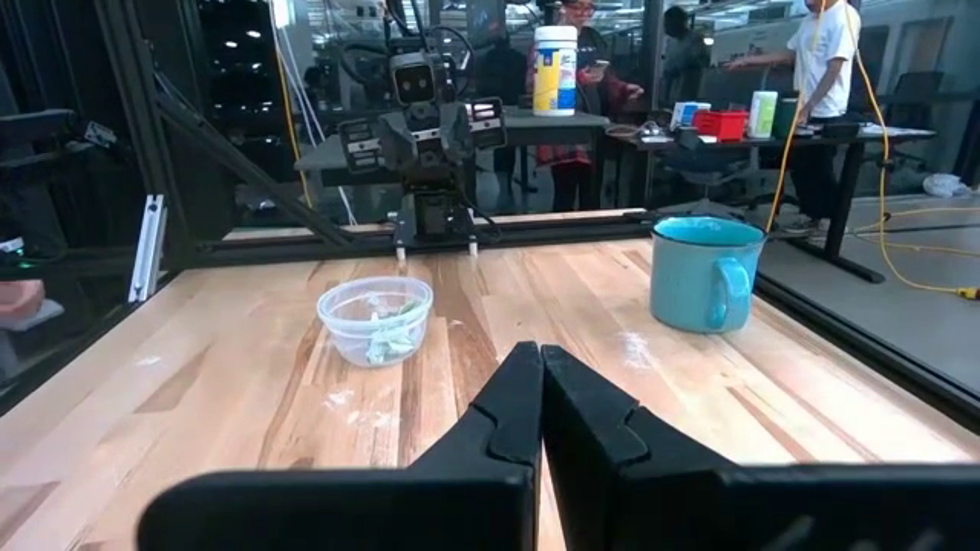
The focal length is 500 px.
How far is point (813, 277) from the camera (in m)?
2.728
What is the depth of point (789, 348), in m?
0.467
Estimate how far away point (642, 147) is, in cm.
257.0
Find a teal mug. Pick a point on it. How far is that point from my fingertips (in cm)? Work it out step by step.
Where the fingertips would meet: pixel (543, 362), depth ≈ 10.9 cm
Teal mug: pixel (705, 274), depth ≈ 46.8 cm
Forward = object depth − fingertip depth = 46.8 − 10.9 = 35.9 cm
Right of the fingertips ≈ 18.8 cm
Down from the fingertips ≈ -2.1 cm
Distance = √(forward² + right² + down²) = √(35.9² + 18.8² + (-2.1)²) = 40.6 cm
